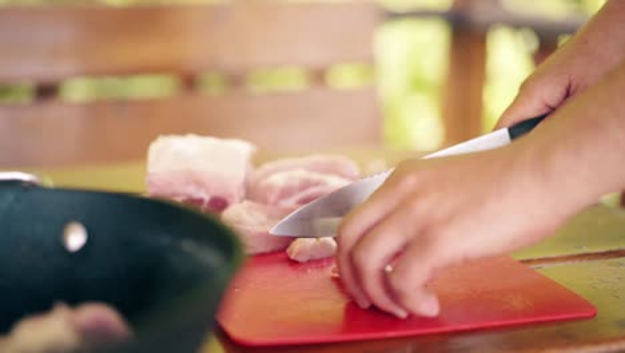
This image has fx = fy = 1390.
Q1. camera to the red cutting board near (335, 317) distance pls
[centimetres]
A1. 93.2 cm or so.

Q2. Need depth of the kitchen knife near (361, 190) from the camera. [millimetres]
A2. Depth: 1019 mm.

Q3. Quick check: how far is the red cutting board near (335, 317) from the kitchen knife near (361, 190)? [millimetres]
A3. Around 123 mm.

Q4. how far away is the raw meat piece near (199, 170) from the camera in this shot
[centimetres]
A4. That's 113.8 cm.

